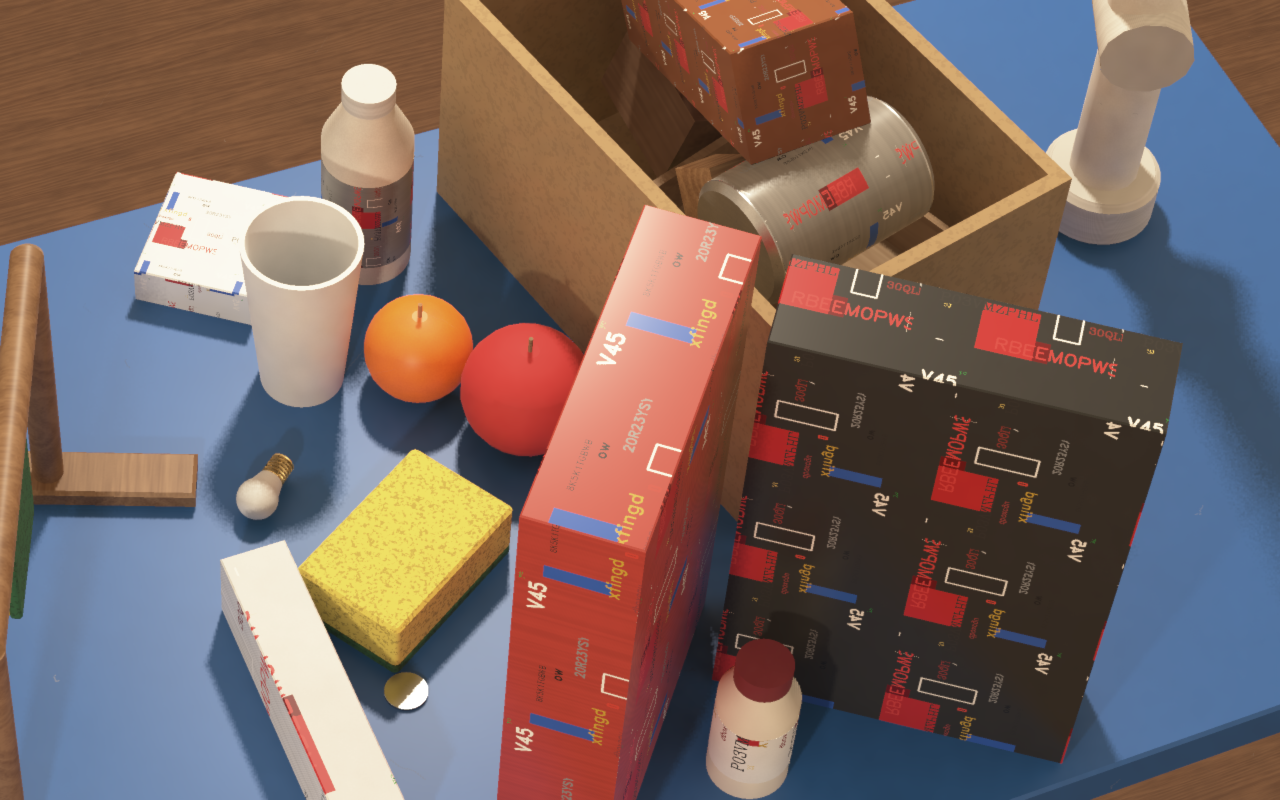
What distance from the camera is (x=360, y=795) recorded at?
1704 millimetres

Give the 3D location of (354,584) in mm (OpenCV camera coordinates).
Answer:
(-149, 97, 1791)

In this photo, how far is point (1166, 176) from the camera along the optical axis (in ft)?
6.797

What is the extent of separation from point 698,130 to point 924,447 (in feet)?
1.179

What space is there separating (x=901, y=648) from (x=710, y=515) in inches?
4.75

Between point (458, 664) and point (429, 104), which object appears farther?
point (429, 104)

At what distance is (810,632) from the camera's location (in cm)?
176.4

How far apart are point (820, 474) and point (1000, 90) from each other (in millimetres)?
516

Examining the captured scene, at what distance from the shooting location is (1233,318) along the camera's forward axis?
2.005 m

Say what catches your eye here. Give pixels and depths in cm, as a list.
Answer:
- cup [301,295]: 182.1 cm
- can [825,195]: 179.5 cm

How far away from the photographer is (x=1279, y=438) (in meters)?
1.951

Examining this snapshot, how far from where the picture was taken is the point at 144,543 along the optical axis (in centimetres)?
184.6

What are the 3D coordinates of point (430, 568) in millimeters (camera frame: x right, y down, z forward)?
(-110, 89, 1801)

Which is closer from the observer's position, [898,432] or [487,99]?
[898,432]

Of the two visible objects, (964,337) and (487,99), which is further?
(487,99)

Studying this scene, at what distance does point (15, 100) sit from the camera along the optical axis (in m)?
3.055

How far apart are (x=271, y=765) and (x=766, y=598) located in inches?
10.61

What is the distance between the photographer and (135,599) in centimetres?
182.3
